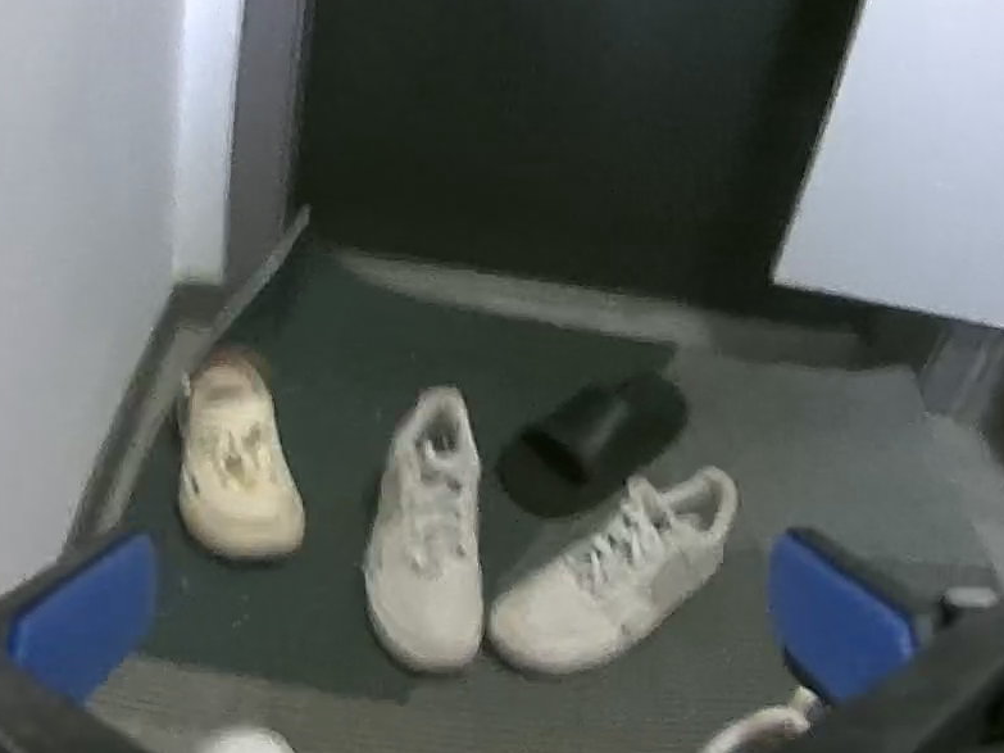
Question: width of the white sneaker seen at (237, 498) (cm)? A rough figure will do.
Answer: 10 centimeters

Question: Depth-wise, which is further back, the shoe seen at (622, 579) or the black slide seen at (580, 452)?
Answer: the black slide

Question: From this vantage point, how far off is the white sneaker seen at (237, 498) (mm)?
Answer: 813 millimeters

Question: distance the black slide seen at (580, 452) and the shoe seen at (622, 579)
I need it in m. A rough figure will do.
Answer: 0.19 meters

